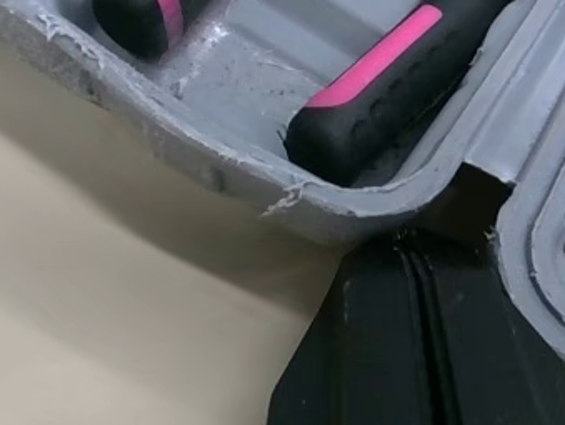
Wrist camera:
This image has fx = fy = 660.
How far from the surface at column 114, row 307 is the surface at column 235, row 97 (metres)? I'd say 0.04 metres.
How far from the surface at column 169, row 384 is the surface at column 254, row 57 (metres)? I'd say 0.05 metres.
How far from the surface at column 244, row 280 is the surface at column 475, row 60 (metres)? I'd say 0.05 metres.
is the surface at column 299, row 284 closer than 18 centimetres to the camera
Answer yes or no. yes
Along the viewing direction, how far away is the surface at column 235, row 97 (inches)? About 4 inches from the camera.
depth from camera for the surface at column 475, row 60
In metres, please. That's 0.10 metres.
